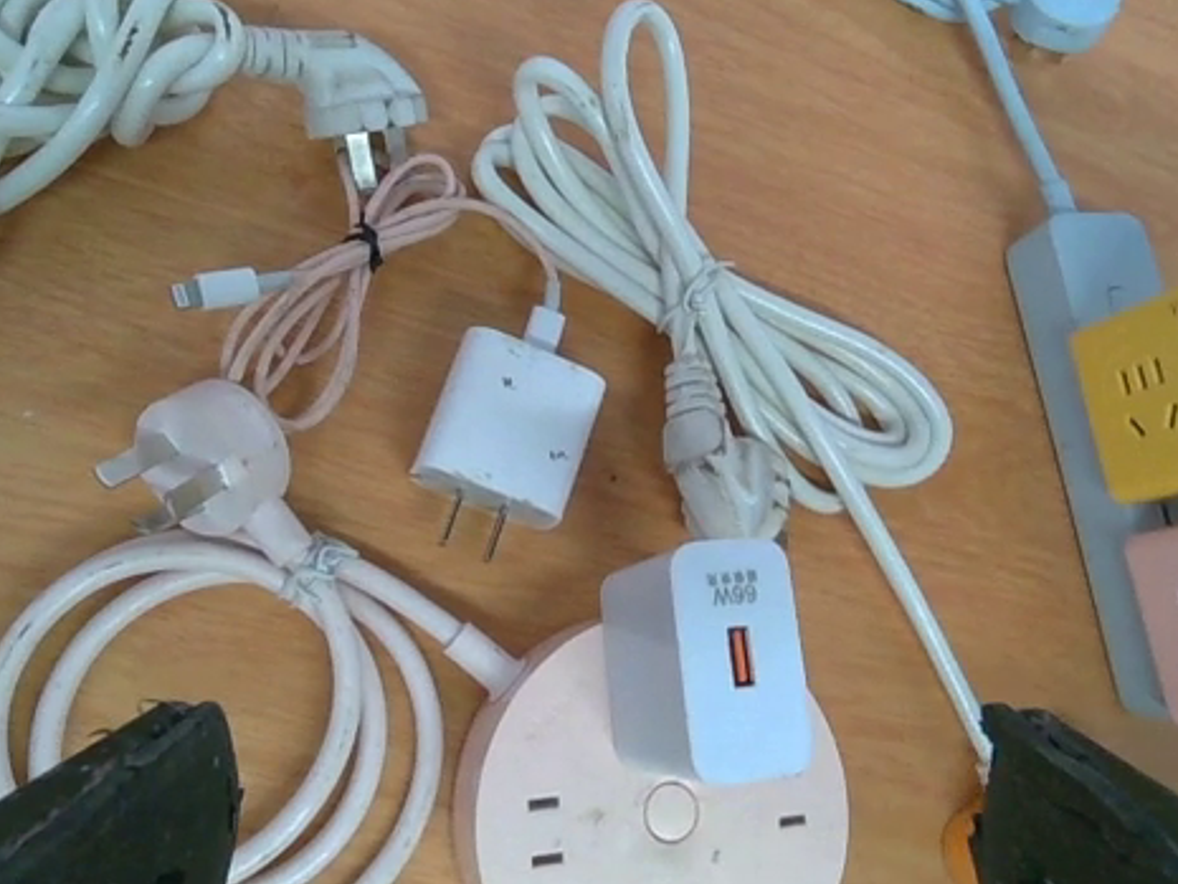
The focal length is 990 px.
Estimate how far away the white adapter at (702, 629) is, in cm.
20.1
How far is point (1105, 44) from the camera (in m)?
0.416
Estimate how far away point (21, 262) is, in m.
0.260
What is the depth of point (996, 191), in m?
0.374
